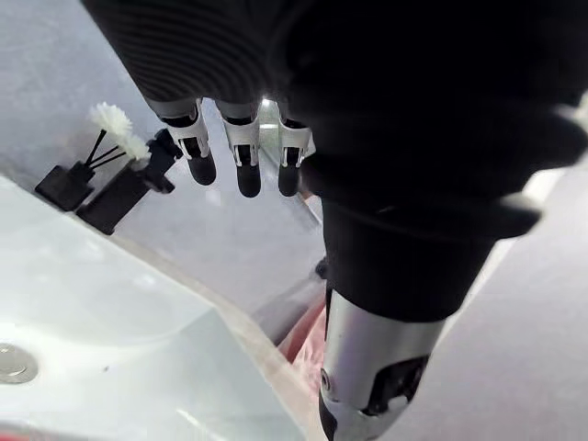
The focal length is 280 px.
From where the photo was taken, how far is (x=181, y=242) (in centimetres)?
52.3

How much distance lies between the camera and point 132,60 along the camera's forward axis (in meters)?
0.07

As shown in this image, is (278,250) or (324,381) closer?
(324,381)

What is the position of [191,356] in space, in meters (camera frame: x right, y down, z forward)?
(-0.151, 0.178, 0.382)

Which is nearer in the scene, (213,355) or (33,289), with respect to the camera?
(33,289)

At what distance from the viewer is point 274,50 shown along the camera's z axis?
5.3cm

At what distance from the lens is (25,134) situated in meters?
0.36

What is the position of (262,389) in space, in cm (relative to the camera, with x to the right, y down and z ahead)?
(-4.5, 18.8, 32.3)

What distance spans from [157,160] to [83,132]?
0.13 m

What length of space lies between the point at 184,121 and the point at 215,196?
42.3 centimetres

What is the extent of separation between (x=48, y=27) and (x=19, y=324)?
364 millimetres

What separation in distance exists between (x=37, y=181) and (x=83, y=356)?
0.24 m

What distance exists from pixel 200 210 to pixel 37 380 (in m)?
0.33

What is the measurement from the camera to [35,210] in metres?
0.31

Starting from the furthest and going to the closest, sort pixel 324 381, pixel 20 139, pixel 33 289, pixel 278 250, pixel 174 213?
pixel 278 250
pixel 174 213
pixel 20 139
pixel 33 289
pixel 324 381

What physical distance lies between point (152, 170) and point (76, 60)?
0.662 ft

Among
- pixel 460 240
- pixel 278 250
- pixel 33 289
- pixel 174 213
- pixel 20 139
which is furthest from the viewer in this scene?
pixel 278 250

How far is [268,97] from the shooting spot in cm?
8.2

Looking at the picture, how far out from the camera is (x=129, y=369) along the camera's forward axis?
0.34 m

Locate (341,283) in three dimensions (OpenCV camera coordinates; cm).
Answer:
(0.9, 1.3, 6.5)

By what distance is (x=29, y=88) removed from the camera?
351mm

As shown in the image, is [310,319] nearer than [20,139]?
No

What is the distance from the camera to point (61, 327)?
32.3 cm
